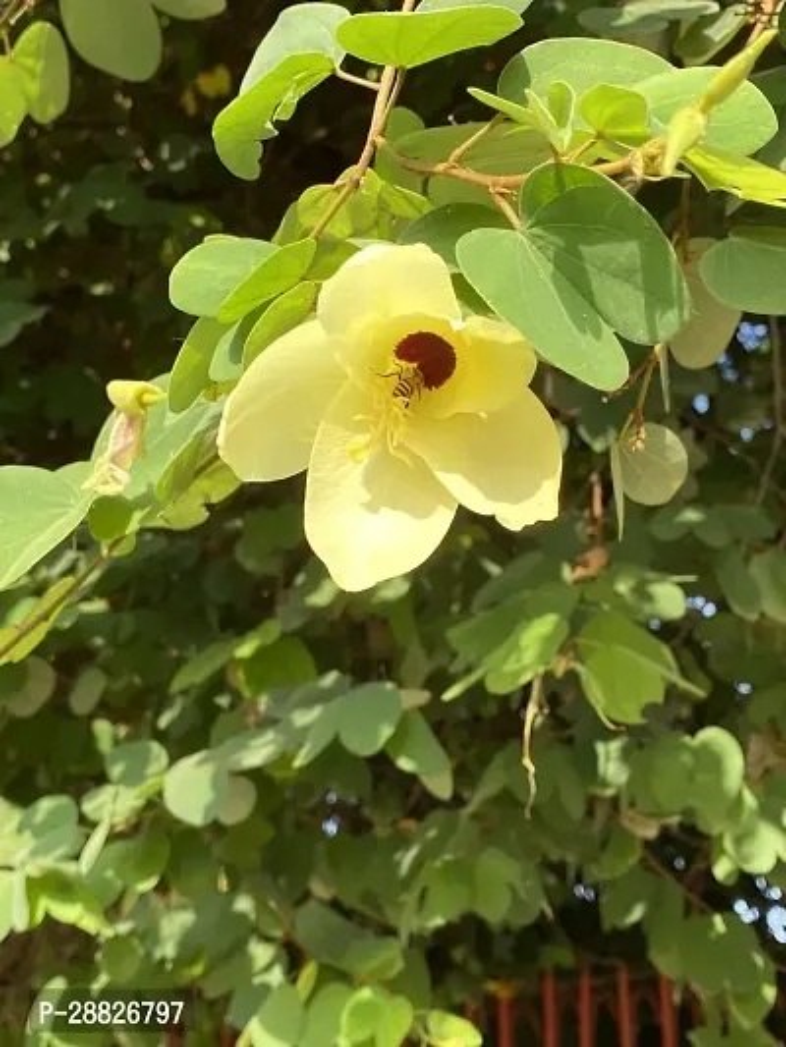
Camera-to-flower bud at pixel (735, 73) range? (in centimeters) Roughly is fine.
28
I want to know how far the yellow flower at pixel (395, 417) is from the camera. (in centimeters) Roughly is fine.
33
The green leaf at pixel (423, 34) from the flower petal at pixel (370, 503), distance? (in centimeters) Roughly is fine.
9
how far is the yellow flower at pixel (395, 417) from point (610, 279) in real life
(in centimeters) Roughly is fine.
5
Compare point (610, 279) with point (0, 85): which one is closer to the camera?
point (610, 279)
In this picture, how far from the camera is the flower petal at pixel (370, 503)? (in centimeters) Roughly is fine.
33
